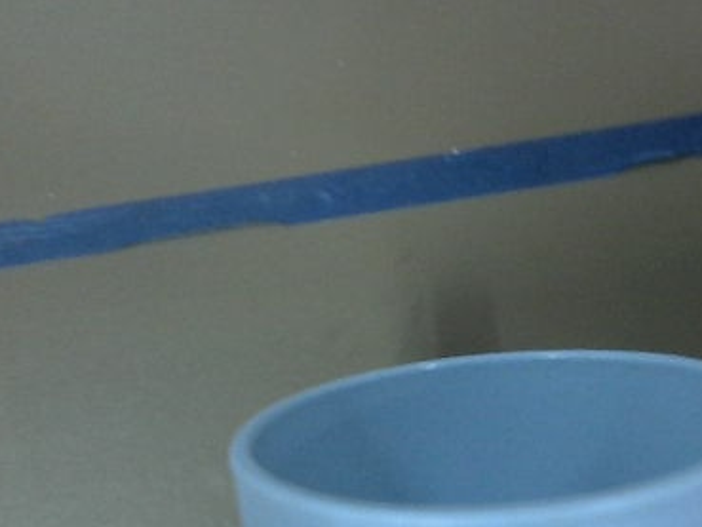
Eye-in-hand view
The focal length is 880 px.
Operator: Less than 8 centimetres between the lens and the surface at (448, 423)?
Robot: no
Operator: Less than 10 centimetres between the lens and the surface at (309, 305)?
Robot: no
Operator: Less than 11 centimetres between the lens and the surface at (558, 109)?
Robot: no
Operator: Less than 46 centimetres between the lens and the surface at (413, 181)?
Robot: yes
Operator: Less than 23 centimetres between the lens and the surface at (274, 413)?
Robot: yes
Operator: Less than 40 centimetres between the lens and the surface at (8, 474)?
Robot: yes
